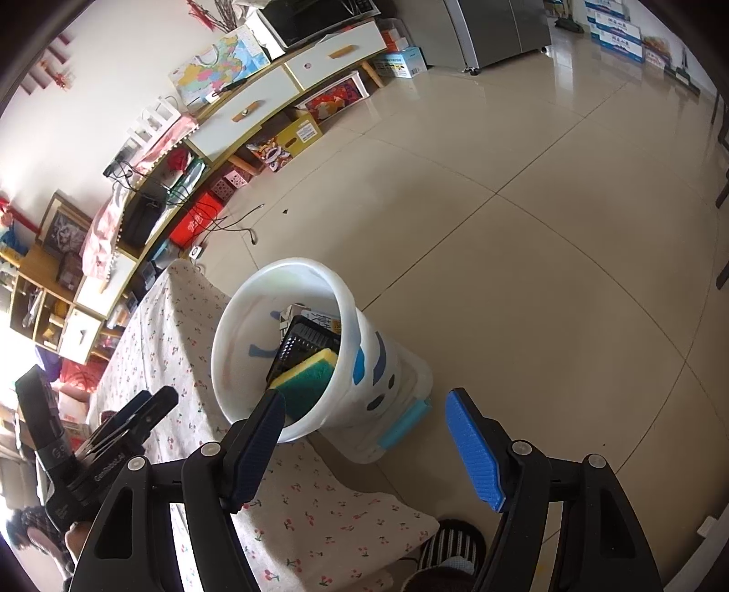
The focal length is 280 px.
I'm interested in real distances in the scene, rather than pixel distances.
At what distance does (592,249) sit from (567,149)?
1.221 ft

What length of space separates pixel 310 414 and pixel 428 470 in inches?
12.84

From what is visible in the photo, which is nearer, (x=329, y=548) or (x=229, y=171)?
(x=329, y=548)

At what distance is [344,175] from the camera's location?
81.8cm

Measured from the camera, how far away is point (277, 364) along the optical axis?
12.30 inches

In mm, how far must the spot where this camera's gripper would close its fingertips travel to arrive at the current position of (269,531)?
181

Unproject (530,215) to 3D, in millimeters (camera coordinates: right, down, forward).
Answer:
(372, -240, 527)

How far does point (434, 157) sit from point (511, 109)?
0.405m

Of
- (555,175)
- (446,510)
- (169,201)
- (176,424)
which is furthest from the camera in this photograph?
(169,201)

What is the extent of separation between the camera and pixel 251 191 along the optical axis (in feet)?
3.420

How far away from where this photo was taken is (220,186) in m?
1.056

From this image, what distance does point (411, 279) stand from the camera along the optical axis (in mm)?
586

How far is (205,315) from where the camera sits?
16.67 inches

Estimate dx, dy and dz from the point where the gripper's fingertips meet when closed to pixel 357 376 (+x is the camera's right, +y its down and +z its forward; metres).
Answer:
(-0.010, 0.015, 0.126)

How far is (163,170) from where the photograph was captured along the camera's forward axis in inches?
33.68

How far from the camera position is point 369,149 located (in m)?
0.832

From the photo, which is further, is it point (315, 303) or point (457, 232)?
point (457, 232)

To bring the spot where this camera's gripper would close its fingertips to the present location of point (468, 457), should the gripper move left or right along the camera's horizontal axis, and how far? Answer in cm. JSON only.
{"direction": "right", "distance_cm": 3.3}

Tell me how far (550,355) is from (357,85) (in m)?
1.339

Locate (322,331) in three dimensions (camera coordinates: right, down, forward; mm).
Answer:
(-49, 12, 314)

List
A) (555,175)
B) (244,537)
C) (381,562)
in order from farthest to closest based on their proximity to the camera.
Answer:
(555,175)
(381,562)
(244,537)

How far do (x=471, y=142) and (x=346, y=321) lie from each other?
769 millimetres

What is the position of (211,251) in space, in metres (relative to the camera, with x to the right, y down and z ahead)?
(-0.626, -0.281, 0.986)

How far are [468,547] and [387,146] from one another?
106.7 cm

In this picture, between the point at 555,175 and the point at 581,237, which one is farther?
the point at 555,175

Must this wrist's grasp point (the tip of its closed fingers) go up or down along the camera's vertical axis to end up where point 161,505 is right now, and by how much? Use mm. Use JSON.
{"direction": "down", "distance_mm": 19}

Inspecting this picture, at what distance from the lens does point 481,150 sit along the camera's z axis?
25.59 inches
